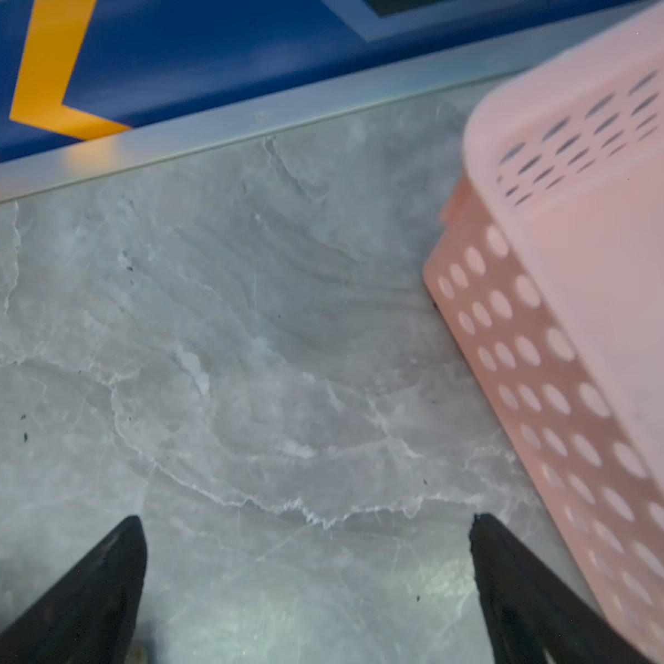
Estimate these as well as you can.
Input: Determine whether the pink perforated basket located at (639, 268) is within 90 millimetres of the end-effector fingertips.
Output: Nope
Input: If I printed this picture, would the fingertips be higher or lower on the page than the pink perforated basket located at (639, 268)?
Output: Lower
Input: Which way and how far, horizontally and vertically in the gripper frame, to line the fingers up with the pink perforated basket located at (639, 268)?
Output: 146 millimetres right, then 35 millimetres up
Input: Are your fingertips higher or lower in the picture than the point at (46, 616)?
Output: Higher
